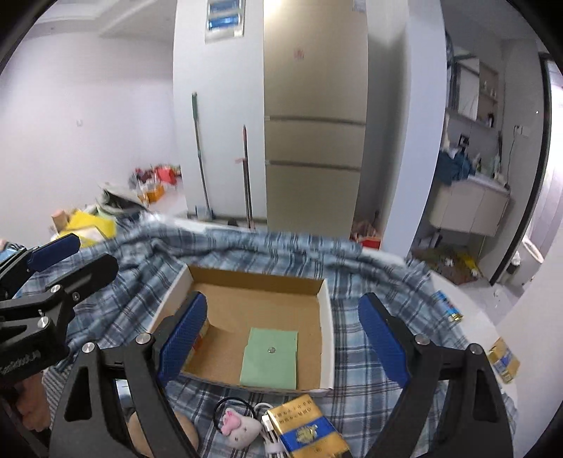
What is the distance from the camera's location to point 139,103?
2125mm

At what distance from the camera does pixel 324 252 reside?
43.8cm

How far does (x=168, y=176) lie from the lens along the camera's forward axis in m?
2.655

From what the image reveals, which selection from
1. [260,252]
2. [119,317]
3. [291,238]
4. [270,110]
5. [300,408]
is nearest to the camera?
[300,408]

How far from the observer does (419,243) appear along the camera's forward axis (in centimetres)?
169.1

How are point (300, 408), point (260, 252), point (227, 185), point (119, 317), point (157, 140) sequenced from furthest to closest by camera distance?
point (157, 140)
point (227, 185)
point (260, 252)
point (119, 317)
point (300, 408)

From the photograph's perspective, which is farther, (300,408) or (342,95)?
(342,95)

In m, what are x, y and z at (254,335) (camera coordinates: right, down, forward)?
(-0.038, 0.144, 0.286)

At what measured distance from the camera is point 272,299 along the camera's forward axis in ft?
1.135

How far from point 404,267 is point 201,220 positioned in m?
1.932

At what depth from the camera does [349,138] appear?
98.0cm

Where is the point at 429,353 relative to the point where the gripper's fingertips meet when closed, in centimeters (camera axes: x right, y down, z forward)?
(4.8, 0.2, -7.9)

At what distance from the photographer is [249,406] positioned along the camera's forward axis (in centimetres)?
19.2

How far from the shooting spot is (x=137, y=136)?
2312 mm

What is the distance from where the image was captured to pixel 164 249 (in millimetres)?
412

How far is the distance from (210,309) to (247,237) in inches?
7.99

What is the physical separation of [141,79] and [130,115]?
1.865ft

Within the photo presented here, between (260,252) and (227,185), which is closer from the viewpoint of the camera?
(260,252)

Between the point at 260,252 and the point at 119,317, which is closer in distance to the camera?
the point at 119,317

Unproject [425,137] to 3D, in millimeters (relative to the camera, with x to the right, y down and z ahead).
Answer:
(811, -550, 923)

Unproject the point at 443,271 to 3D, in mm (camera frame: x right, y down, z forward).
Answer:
(1330, 298, 1387)

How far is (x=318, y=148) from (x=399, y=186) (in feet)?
1.756

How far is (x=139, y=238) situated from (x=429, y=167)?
139.4 cm

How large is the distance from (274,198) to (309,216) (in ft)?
0.755

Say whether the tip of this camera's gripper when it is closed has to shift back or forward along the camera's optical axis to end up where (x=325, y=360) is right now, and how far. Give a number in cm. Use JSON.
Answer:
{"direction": "forward", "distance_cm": 10.9}

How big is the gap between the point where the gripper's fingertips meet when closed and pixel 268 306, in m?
0.221

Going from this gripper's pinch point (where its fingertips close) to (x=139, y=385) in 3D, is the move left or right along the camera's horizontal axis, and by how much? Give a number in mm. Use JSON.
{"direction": "left", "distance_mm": 45}
